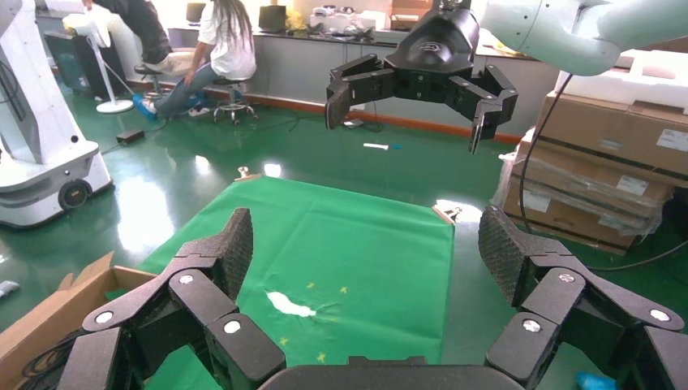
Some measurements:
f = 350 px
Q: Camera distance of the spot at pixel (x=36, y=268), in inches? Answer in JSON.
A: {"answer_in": 31.7}
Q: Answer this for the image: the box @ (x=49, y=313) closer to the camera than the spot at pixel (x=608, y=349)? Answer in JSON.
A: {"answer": false}
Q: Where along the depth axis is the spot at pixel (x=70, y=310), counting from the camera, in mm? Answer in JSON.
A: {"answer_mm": 568}
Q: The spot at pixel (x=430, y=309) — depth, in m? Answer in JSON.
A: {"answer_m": 0.629}
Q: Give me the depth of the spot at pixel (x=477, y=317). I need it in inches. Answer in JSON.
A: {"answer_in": 24.5}
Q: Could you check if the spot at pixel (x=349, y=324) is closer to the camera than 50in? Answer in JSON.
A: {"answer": true}
